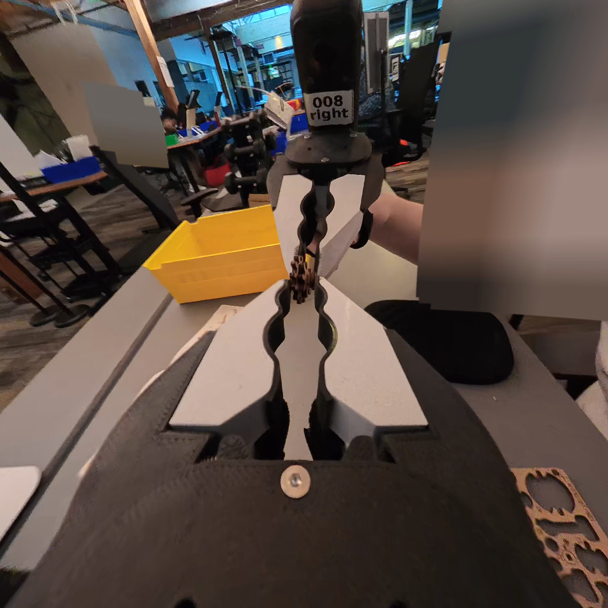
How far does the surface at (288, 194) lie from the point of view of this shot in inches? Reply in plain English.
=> Depth: 7.6 in.
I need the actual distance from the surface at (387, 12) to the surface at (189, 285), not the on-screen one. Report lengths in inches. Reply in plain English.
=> 69.7 in or so.
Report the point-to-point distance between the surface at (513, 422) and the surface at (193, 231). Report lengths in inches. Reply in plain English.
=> Estimated: 26.7 in.
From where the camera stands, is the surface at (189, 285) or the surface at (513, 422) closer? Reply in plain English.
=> I'd say the surface at (513, 422).
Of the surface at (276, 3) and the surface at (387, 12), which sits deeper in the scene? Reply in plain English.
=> That's the surface at (276, 3).
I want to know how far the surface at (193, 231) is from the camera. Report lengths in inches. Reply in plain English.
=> 24.7 in, roughly.
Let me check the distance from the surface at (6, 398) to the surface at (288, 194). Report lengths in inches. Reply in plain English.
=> roughly 84.5 in
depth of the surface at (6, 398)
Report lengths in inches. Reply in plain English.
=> Looks like 56.1 in.
